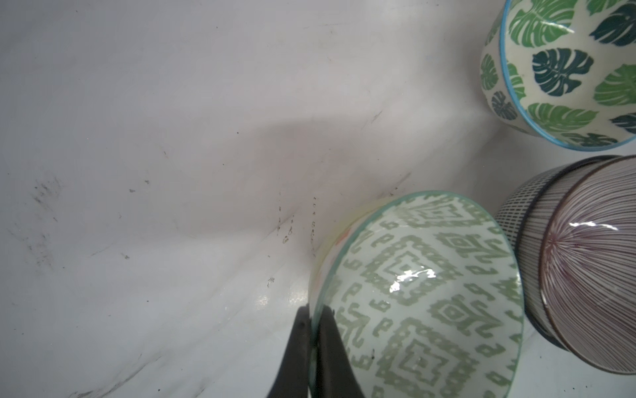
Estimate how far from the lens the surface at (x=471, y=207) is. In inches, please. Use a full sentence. The camera is separated from the surface at (x=471, y=207) by 4.5 inches.
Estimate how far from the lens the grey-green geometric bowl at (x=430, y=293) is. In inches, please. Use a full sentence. The camera is separated from the grey-green geometric bowl at (x=430, y=293) by 5.7 inches.
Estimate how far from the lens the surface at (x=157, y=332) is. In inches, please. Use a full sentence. The camera is separated from the surface at (x=157, y=332) by 7.1 inches.
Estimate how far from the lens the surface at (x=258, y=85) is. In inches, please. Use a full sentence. The camera is separated from the surface at (x=258, y=85) by 6.9 inches.
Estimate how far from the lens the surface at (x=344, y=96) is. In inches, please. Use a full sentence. The camera is separated from the surface at (x=344, y=96) by 7.0 inches.
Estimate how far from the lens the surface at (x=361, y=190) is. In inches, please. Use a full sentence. The camera is separated from the surface at (x=361, y=190) by 7.2 inches.
